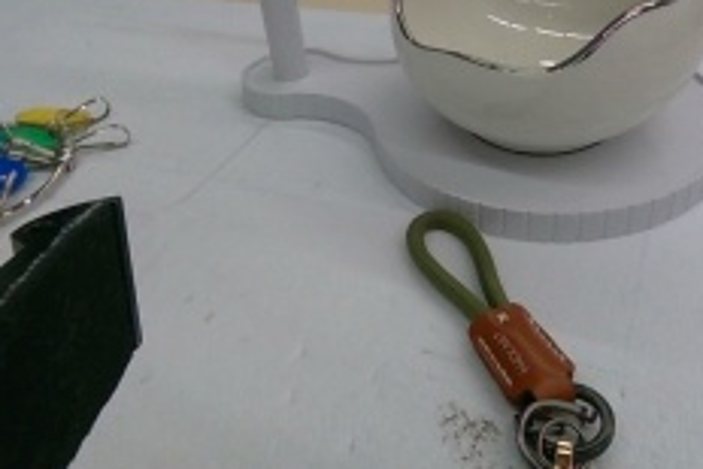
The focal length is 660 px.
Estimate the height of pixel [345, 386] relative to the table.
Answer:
About 0.0 cm.
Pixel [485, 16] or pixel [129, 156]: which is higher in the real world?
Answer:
Pixel [485, 16].
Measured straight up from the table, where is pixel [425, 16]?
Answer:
About 6.3 cm.
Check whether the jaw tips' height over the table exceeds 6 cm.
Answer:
Yes.
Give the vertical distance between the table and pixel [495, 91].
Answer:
About 6.0 cm.
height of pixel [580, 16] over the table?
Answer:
About 5.0 cm.
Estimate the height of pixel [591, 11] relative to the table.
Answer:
About 5.3 cm.
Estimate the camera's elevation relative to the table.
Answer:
About 18.7 cm.
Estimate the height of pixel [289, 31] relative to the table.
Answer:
About 4.3 cm.
